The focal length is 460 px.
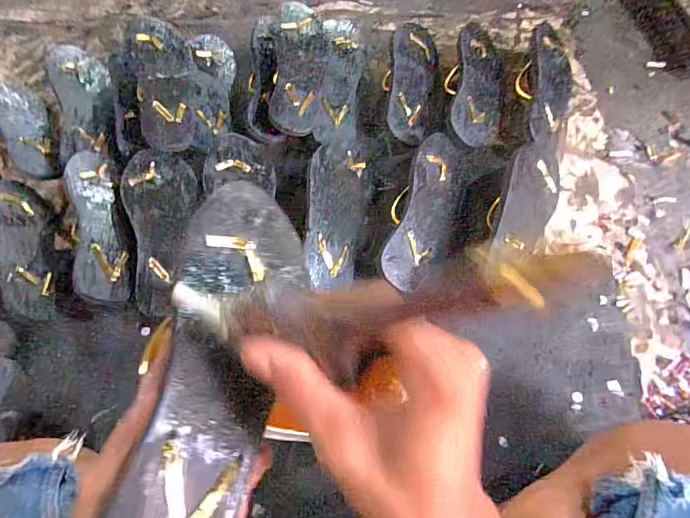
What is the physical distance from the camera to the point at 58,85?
0.747 meters

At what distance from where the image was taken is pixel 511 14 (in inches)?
33.26

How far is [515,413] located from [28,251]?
67.3cm

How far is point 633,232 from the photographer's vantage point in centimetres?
63.7

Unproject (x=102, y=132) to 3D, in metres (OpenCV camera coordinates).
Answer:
(-0.389, -0.203, 0.743)

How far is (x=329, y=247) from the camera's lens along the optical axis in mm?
608

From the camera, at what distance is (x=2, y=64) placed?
0.851 meters

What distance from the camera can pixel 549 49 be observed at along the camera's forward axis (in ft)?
2.379

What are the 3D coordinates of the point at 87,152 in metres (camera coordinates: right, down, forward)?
(-0.397, -0.165, 0.712)

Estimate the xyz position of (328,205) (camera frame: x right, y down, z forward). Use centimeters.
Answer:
(-2.3, -7.2, 63.0)

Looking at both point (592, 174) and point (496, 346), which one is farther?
point (592, 174)

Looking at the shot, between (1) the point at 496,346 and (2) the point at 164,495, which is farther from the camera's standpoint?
(1) the point at 496,346

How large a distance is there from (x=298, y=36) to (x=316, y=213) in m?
0.315

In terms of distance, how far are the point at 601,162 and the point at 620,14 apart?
0.318 m

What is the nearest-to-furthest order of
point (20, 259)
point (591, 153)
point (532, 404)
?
1. point (532, 404)
2. point (20, 259)
3. point (591, 153)

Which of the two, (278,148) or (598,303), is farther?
(278,148)

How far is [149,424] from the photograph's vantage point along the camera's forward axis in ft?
0.792

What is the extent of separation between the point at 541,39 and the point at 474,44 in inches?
3.99

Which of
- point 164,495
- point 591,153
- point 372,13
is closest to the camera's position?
point 164,495

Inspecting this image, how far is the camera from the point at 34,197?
700 millimetres

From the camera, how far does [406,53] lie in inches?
29.02

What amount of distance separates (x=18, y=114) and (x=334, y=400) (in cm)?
82.6

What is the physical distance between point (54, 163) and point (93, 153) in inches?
2.99
